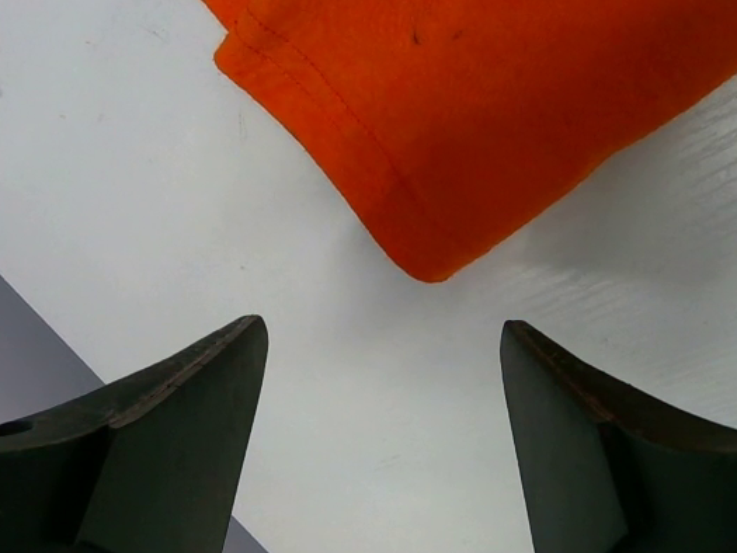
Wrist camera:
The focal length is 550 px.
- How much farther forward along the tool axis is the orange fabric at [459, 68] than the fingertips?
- 4.3 centimetres more.
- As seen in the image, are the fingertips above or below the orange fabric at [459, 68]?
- The fingertips appear below the orange fabric at [459, 68] in the image.
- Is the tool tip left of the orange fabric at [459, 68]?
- yep
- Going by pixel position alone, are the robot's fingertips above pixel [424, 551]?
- Yep.
